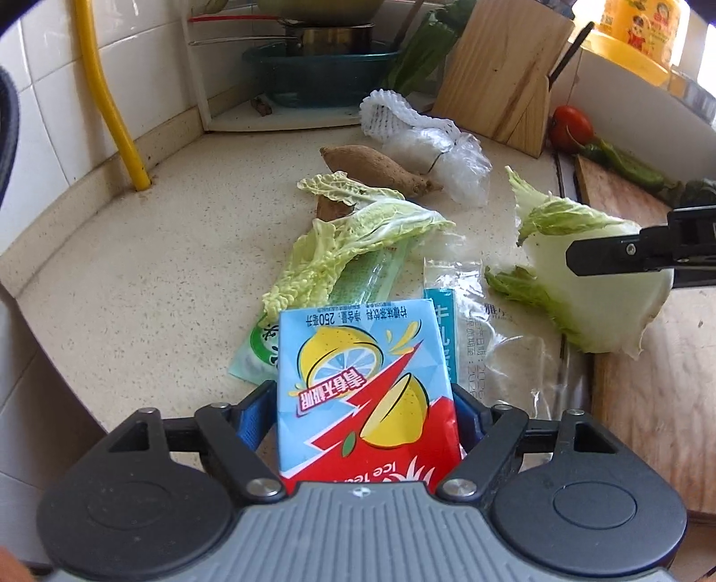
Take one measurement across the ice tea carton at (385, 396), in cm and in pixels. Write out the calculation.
Actual size ~ 6.0 cm
Opposite edges: (276, 403), (452, 393)
Size in the image = sqrt((452 - 276)**2 + (403 - 393)**2) = 176 px
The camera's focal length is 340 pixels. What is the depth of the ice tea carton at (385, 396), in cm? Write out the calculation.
Distance = focal length * actual size / size in the image = 340 * 6.0 / 176 = 11.6 cm
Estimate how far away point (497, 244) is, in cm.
23.9
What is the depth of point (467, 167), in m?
0.238
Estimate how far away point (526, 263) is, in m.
0.229
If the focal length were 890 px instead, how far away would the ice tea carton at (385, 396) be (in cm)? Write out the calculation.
Distance = focal length * actual size / size in the image = 890 * 6.0 / 176 = 30.3 cm
